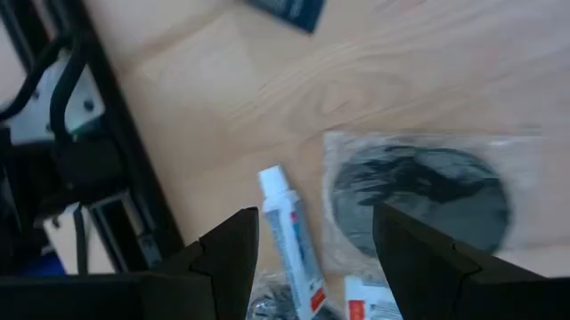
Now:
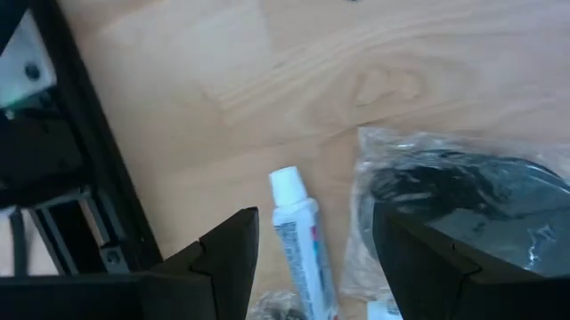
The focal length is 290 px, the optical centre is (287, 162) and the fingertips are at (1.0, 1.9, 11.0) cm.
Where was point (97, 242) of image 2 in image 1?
[135, 232]
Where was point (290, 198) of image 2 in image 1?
[276, 191]
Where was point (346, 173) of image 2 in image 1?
[317, 168]
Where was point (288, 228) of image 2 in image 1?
[274, 214]
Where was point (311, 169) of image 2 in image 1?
[291, 166]
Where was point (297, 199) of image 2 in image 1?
[280, 191]
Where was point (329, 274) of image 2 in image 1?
[312, 252]
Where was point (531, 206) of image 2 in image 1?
[464, 188]
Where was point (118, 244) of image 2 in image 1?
[151, 233]
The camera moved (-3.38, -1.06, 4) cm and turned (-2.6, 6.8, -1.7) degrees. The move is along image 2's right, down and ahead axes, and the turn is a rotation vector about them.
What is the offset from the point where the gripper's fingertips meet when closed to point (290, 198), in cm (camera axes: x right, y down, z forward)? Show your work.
Same point in image 1: (276, 191)
Lens distortion: small
With the camera's turn undone = (276, 191) rotated by (2.6, -6.8, 1.7) degrees = (241, 177)
Shift in x = 241 - 290 = -49 px
Pixels from centre = 241 - 287 = -46 px
Depth = (focal length × move right - pixels from centre × move ahead) / shift = (290 × (-3.38) - (-46) × 4) / (-49) = (-980.2 - (-184)) / (-49) = -796.2 / (-49) = 16.2 cm
Right of the camera = (x - centre x) × depth / focal length = (290 - 287) × 16.2 / 290 = 0.2 cm
Down from the camera = (y - centre y) × depth / focal length = (198 - 162) × 16.2 / 290 = 2.0 cm
From the fingertips = (right, down, depth) - fingertips = (0.2, 2.0, 16.2) - (1.0, 1.9, 11.0) = (-0.8, 0.1, 5.2) cm
If I closed now, would that point be between the fingertips? no
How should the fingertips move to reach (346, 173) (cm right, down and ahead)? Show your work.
Same point in image 1: (317, 168)
Lens distortion: small
With the camera's turn undone = (317, 168) rotated by (2.6, -6.8, 1.7) degrees = (282, 155)
Shift in x = 282 - 346 = -64 px
Pixels from centre = 282 - 287 = -5 px
Depth = (focal length × move right - pixels from centre × move ahead) / shift = (290 × (-3.38) - (-5) × 4) / (-64) = (-980.2 - (-20)) / (-64) = -960.2 / (-64) = 15.0 cm
Right of the camera = (x - centre x) × depth / focal length = (346 - 287) × 15.0 / 290 = 3.1 cm
Down from the camera = (y - centre y) × depth / focal length = (173 - 162) × 15.0 / 290 = 0.6 cm
From the fingertips = (right, down, depth) - fingertips = (3.1, 0.6, 15.0) - (1.0, 1.9, 11.0) = (2.1, -1.3, 4.0) cm
If I closed now, would that point be between the fingertips? no
